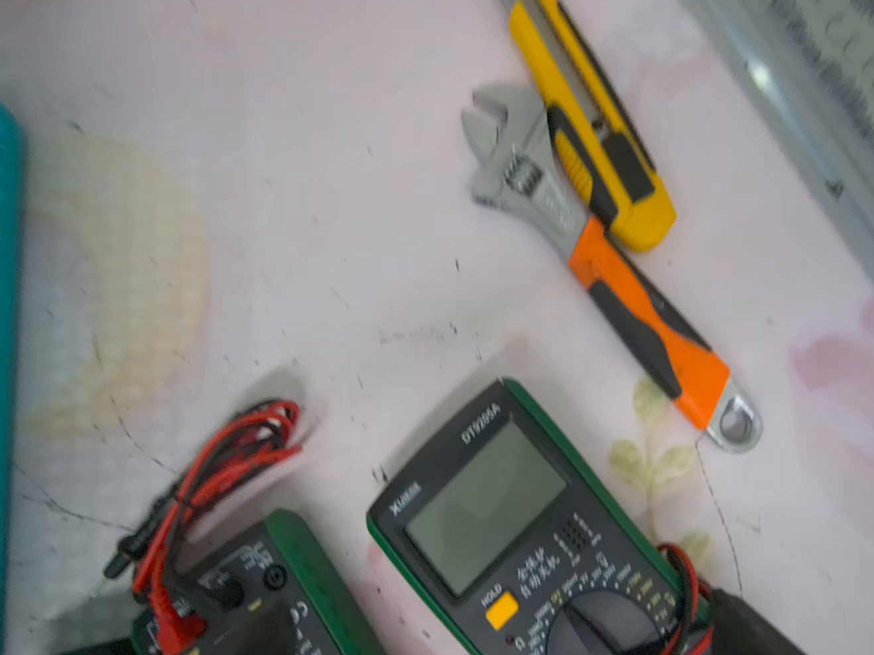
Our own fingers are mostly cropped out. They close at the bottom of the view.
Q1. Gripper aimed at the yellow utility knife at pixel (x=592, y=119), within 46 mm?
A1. No

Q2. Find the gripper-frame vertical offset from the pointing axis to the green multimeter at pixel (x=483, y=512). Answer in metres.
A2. The up/down offset of the green multimeter at pixel (x=483, y=512) from the tool axis, in the gripper's frame, is 0.048 m down.

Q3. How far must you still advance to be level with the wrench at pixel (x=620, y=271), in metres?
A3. Looking down the gripper's axis, the fingertips are behind the wrench at pixel (x=620, y=271) by 0.136 m.

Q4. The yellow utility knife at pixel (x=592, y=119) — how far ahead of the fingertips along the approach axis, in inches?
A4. The remaining forward travel before the fingers are even with the yellow utility knife at pixel (x=592, y=119) is 6.9 in.

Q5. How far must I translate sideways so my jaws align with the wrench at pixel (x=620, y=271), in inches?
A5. The side offset from the fingertips to the wrench at pixel (x=620, y=271) works out to 2.2 in right.

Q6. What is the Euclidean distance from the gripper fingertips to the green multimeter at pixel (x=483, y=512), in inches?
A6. The green multimeter at pixel (x=483, y=512) is located 3.8 in from the end effector's fingertips.

